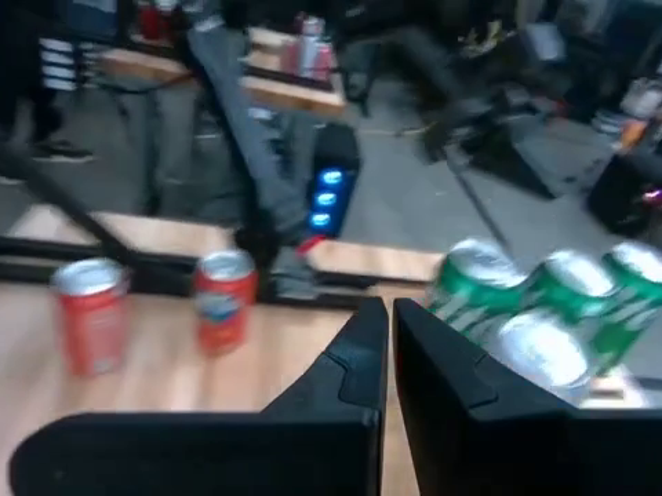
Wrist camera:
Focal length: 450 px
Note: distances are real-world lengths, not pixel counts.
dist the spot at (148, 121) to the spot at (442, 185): 218.8 centimeters
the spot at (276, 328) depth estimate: 62.6 centimeters
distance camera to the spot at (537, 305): 34.3 centimeters
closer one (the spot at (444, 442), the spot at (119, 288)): the spot at (444, 442)
